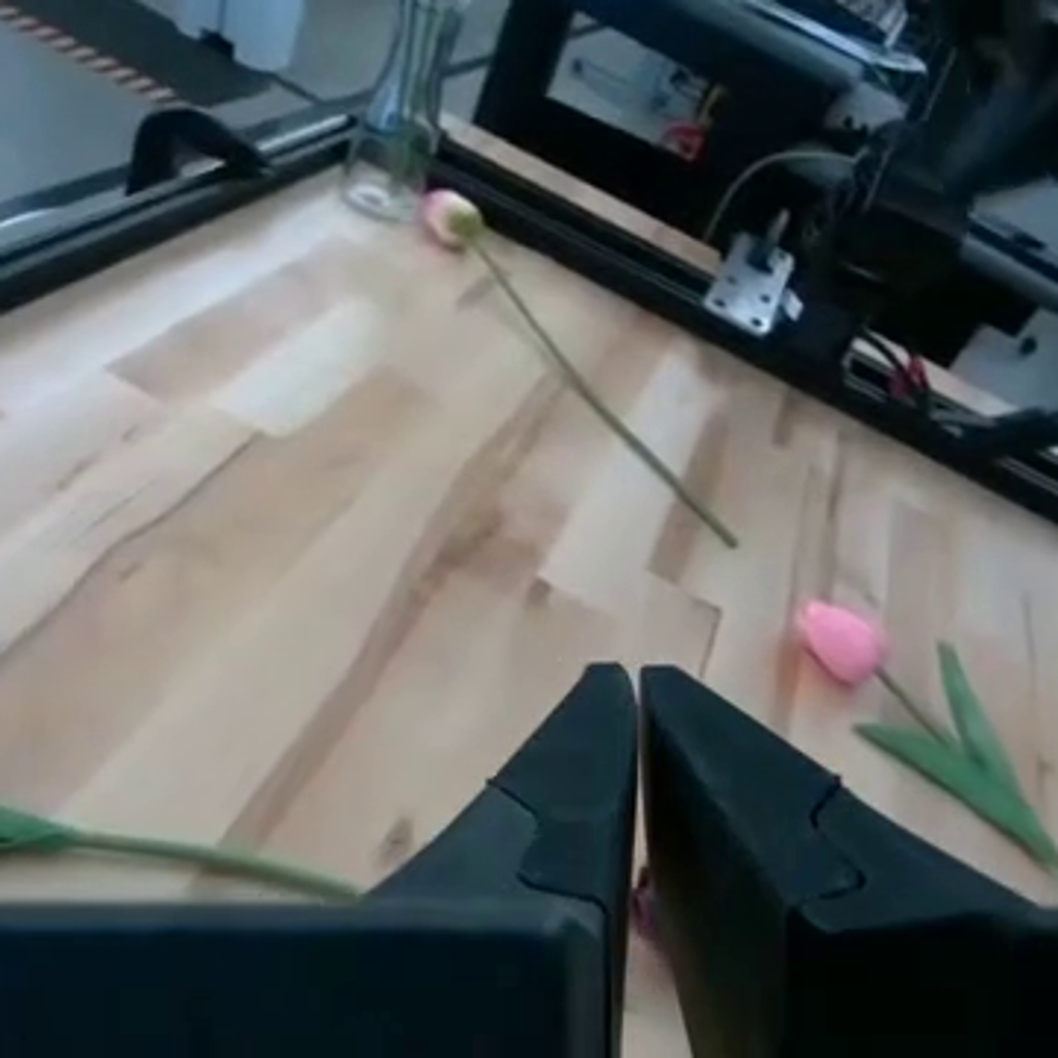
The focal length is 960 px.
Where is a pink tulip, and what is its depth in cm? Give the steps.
Pixel: (847, 645)
Edge pixels: (796, 621), (880, 663)
Span in pixels = sqrt((880 - 796)^2 + (663 - 621)^2) = 94 px
Physical span ≈ 4.3 cm
Distance from the camera = focal length * physical span / span in pixels = 960 * 4.3 / 94 = 43.9 cm
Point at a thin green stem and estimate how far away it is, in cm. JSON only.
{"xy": [574, 377], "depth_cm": 57.8}
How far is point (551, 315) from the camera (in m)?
0.626
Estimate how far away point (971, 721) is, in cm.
46.0
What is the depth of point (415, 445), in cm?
47.5
